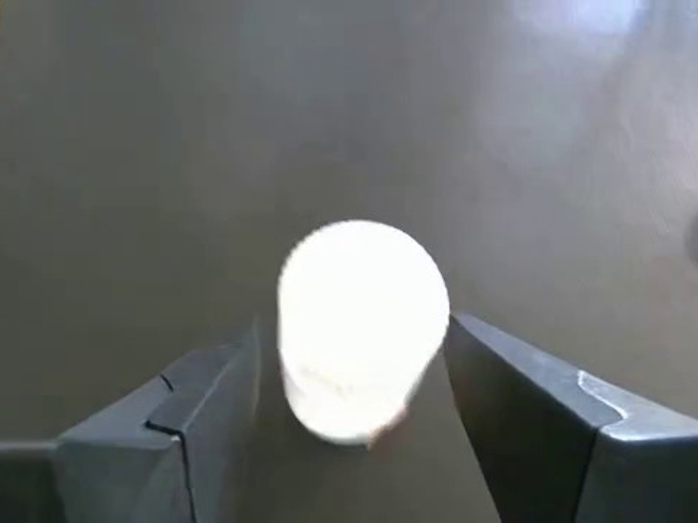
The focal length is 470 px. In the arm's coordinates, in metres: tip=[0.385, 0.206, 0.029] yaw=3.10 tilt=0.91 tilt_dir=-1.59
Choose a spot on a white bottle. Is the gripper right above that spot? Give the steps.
White bottle: pixel (362, 327)
Where the gripper would land: (364, 339)
Gap right in the picture ≈ -0.002 m
Gap up in the picture ≈ -0.007 m (measured parallel to the ground, though from here the point appears above the landing spot)
Picture right, in the arm's axes = (cos(yaw), sin(yaw)) = (cos(3.10), sin(3.10)) = (-0.999, 0.042)
Picture up, in the arm's axes = (-sin(yaw), cos(yaw)) = (-0.042, -0.999)
Move = gap right · picture right + gap up · picture up = -0.002 · (-0.999, 0.042) + (-0.007) · (-0.042, -0.999) = (0.002, 0.007) m
New position = tip + move = (0.385, 0.206) + (0.002, 0.007) = (0.387, 0.213) m
Length of the move = √(0.002² + 0.007²) = 0.007 m
Lined up (within 0.02 m)? 0.007 < 0.02, so yes
